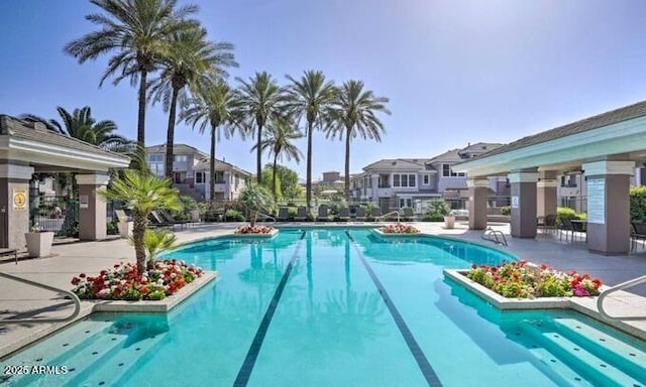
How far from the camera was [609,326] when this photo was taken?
19.9ft

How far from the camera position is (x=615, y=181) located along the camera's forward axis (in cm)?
1212

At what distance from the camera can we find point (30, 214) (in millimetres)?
14773

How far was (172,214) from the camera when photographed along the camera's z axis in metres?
24.0

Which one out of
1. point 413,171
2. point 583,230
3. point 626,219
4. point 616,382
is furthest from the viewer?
point 413,171

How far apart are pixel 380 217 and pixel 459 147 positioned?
1007 inches

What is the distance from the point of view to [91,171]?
53.1 feet

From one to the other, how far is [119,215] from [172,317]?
1354 cm

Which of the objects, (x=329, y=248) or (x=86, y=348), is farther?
(x=329, y=248)

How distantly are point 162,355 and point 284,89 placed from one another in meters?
27.7

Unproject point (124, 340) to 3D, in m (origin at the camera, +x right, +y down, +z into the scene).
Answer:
(-3.07, 2.28, 5.96)

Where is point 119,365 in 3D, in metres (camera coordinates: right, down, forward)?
(-2.73, 2.31, 5.16)

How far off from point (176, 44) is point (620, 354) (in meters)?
22.7

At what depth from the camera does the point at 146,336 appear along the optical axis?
20.4 ft

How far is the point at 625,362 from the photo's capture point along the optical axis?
5.07 meters

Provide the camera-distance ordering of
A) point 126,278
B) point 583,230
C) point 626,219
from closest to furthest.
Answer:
point 126,278 < point 626,219 < point 583,230

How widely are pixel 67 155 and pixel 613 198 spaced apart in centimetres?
1812

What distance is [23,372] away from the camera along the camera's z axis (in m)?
4.75

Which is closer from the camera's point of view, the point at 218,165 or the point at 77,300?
the point at 77,300

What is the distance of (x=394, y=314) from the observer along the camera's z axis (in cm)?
750

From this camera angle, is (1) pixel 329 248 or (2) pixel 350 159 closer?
(1) pixel 329 248

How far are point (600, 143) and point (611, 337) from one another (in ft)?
28.2

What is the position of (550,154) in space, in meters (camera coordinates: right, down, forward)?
(8.79, -1.50, 14.87)
